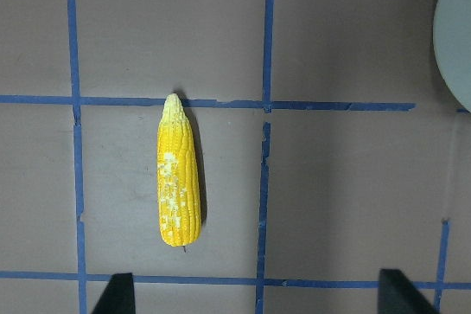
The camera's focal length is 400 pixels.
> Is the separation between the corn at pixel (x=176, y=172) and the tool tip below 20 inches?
yes
